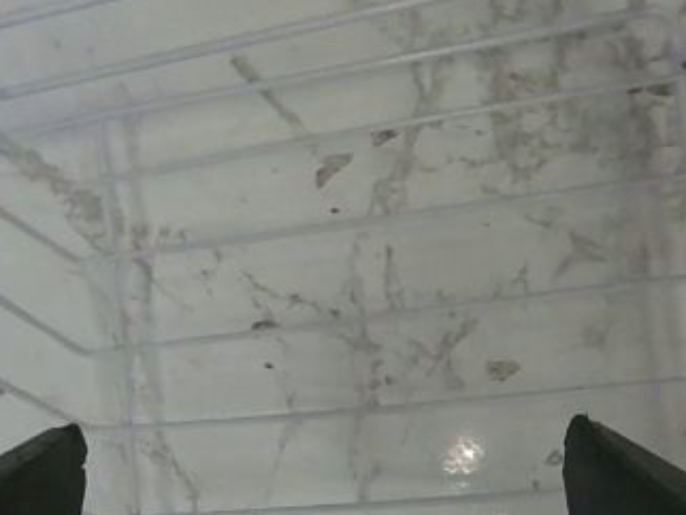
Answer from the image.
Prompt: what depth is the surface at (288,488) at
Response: About 29.1 cm.

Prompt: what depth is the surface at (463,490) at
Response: About 27.5 cm.

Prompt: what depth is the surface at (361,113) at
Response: About 29.9 cm.

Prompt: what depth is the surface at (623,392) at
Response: About 26.5 cm.

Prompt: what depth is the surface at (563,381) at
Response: About 27.1 cm.

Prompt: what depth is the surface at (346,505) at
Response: About 28.4 cm.

